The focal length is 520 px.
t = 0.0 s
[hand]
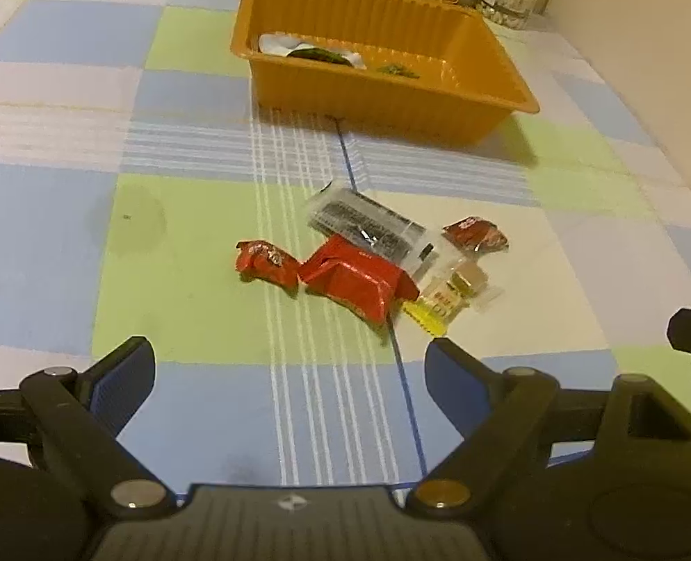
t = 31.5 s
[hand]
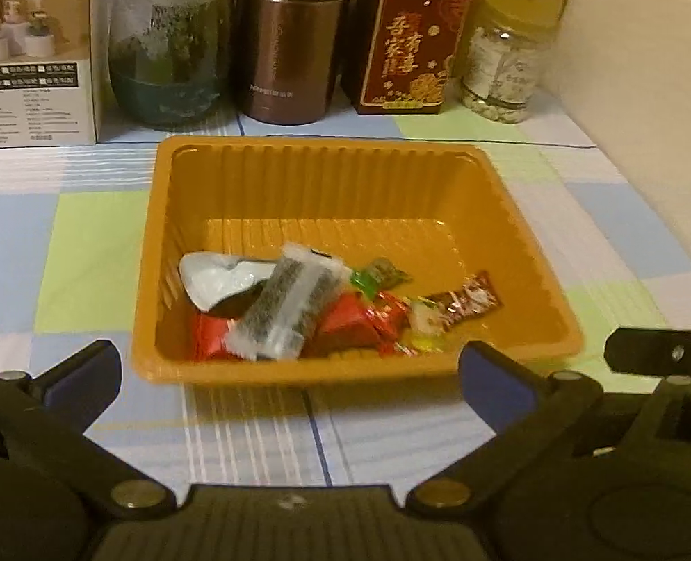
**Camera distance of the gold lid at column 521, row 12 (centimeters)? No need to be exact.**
53

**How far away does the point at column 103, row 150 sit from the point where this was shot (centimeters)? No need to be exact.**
44

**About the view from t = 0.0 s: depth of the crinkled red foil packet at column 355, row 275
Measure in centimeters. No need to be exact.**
31

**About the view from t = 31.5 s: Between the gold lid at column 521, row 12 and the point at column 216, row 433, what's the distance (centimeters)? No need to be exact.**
55

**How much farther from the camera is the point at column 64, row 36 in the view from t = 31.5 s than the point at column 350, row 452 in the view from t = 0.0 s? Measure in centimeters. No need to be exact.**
8

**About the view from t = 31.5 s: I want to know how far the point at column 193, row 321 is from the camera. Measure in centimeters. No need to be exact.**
32

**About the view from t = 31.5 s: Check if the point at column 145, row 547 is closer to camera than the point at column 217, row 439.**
yes

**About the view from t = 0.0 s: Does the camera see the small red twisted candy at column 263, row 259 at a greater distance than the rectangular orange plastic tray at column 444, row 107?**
no

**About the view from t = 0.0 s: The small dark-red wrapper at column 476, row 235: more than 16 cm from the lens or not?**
yes

